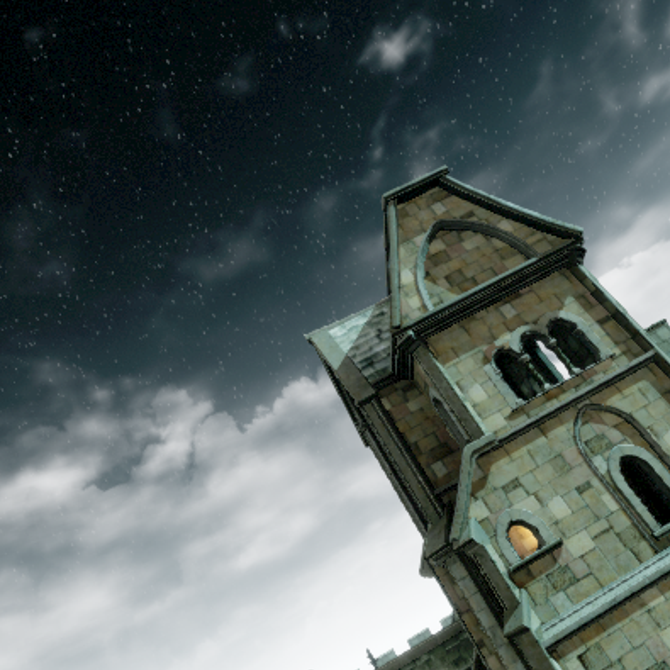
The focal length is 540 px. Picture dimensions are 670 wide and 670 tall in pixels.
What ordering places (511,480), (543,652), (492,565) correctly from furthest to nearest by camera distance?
(511,480), (492,565), (543,652)

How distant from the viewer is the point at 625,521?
42.8 ft

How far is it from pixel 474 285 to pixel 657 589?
9.42 meters

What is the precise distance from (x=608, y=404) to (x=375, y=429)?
6.92m

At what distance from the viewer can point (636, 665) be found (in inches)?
446

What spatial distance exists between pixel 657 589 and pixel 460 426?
607cm

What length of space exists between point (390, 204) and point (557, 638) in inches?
518

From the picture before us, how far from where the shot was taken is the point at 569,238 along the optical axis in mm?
16979

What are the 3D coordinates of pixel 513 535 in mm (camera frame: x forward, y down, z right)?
(20897, 7990, 7126)

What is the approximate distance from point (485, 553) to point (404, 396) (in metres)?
6.21

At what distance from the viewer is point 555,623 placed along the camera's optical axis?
12.0 metres

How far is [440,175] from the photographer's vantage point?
18.4 m

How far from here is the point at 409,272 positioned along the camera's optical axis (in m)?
17.1

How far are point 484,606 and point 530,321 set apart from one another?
8.20m

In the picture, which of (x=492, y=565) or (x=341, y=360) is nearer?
(x=492, y=565)

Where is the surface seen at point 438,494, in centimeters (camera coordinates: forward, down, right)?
(1613, 488, 319)

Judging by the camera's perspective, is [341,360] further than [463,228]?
Yes

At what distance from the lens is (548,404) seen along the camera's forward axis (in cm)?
1479

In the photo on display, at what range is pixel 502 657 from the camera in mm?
13708

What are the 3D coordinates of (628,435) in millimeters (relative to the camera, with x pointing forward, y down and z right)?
(14202, 2707, 7883)

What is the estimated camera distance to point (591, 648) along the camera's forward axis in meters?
11.6

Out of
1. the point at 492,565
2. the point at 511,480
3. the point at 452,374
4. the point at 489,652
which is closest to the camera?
the point at 492,565

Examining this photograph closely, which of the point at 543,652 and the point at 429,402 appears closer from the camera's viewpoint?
the point at 543,652
